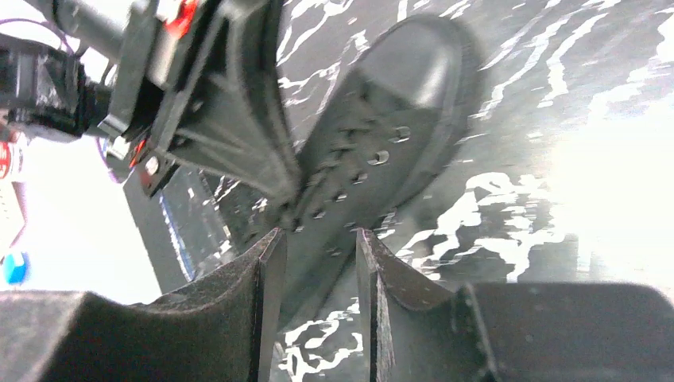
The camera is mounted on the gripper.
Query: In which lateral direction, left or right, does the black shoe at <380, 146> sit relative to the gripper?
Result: right
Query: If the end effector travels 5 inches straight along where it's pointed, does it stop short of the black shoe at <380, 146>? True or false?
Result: False
